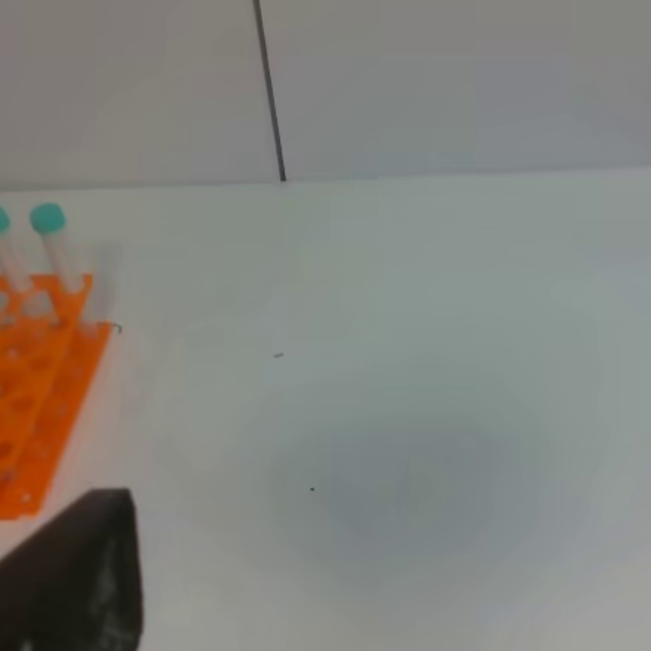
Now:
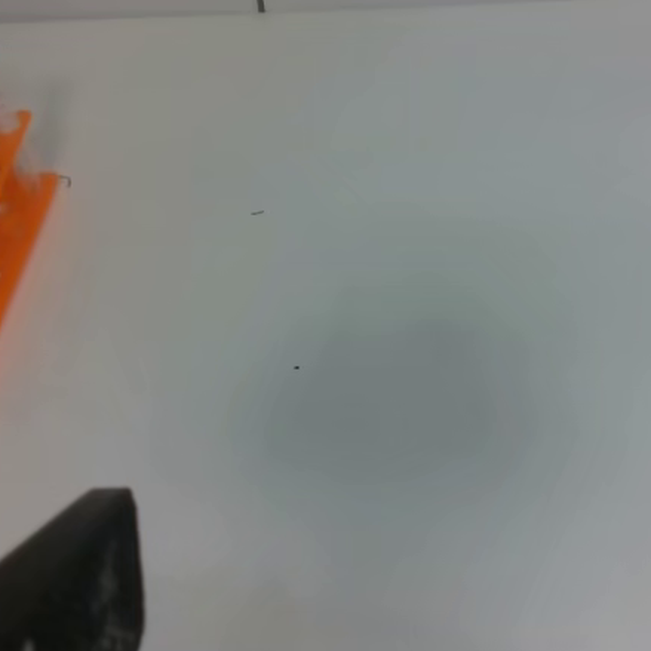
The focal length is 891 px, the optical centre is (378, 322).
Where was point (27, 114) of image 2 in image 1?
[90, 277]
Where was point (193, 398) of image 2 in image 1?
[223, 516]
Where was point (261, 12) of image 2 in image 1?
[282, 181]
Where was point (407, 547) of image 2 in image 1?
[401, 646]
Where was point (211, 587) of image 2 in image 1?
out of view
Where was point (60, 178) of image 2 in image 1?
[112, 326]
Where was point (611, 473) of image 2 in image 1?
[573, 582]
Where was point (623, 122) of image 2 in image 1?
[587, 277]
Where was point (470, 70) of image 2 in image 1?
[459, 231]
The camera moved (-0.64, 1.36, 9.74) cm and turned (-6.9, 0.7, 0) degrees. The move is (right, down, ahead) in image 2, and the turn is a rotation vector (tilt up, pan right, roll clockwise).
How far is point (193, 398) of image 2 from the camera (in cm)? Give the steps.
In image 1: (223, 516)
Lens distortion: small
Without the rotation = (223, 516) rotated by (6.9, -0.7, 0) degrees = (215, 406)
Shift in x = 215 - 193 = 22 px
Pixels from centre = 215 - 378 = -163 px
Depth = (focal length · move right - pixels from centre · move ahead) / shift = (891 · (-0.64) - (-163) · 9.74) / 22 = (-570.24 - (-1587.62)) / 22 = 1017.38 / 22 = 46.2 cm
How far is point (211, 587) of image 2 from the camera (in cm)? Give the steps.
In image 1: out of view, so can't triangulate
Depth ≈ 39.2 cm
